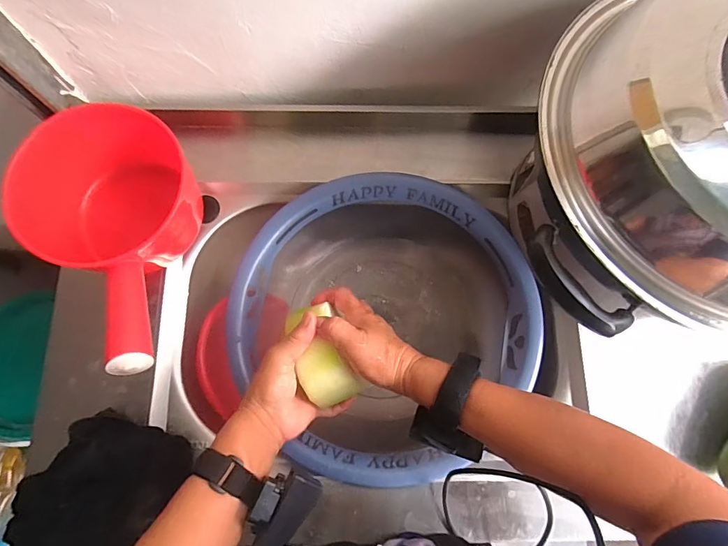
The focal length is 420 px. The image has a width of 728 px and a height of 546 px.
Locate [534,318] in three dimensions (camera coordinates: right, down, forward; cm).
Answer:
(19.8, 5.3, 48.2)

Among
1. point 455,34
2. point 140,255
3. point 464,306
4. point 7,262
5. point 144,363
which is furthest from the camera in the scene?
point 7,262

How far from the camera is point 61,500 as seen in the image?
39.9 centimetres

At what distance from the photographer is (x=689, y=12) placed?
31.2cm

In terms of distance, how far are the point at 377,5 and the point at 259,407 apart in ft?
1.404

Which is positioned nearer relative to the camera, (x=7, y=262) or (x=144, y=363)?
(x=144, y=363)

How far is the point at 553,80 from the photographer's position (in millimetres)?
366

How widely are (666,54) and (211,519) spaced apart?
48.5 centimetres

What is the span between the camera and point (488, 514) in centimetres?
45.5

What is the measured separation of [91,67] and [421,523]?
0.660 m

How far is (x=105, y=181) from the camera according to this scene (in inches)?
20.72

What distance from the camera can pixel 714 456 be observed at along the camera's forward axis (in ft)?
1.572

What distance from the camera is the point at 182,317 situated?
51.2cm

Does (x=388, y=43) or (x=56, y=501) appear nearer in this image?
(x=56, y=501)

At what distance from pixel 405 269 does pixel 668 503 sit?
15.74 inches

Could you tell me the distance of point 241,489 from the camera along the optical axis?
1.099 feet

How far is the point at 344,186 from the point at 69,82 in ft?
1.226

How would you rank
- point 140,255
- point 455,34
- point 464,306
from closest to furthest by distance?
point 140,255 → point 455,34 → point 464,306

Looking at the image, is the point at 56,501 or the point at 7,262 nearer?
the point at 56,501

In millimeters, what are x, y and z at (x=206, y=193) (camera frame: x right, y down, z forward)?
(-205, -103, 542)

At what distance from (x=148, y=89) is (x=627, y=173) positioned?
57.3 centimetres

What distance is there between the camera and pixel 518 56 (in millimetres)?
498

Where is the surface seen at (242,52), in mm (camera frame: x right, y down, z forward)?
(-146, -264, 499)
